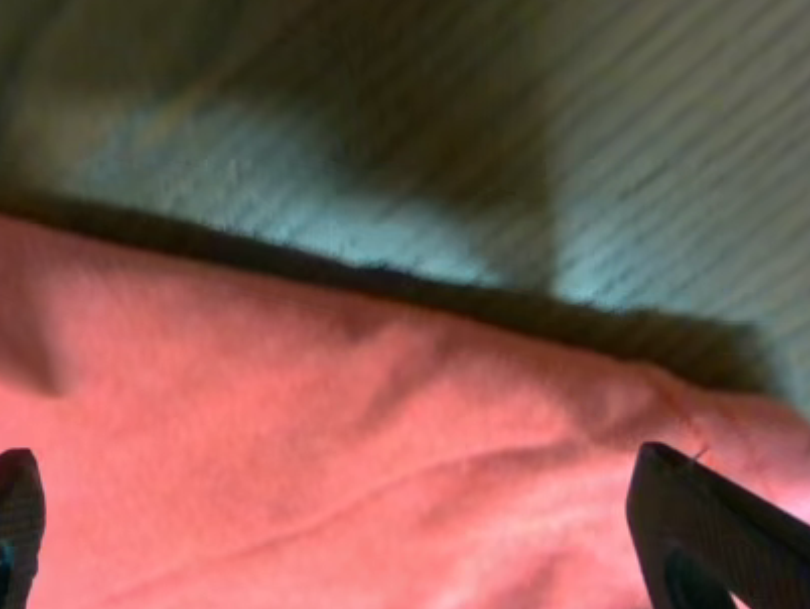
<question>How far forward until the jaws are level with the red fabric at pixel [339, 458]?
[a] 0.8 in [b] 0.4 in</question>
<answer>[a]</answer>
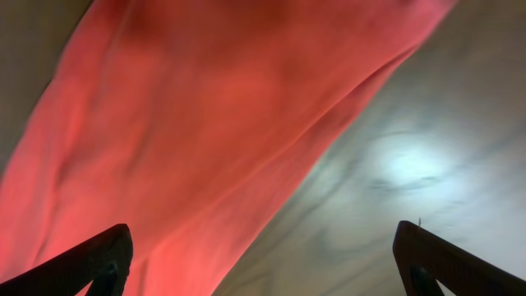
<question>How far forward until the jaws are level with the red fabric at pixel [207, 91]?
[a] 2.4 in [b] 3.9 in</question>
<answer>[b]</answer>
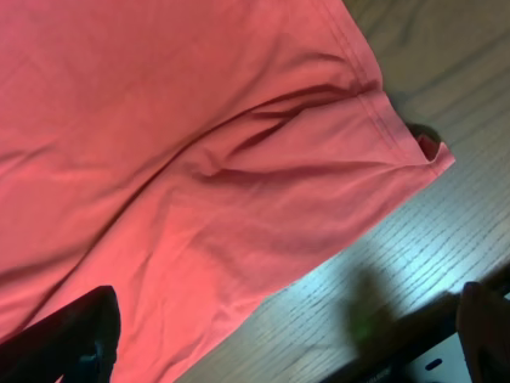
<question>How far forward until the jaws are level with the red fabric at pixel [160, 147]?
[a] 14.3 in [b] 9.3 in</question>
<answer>[b]</answer>
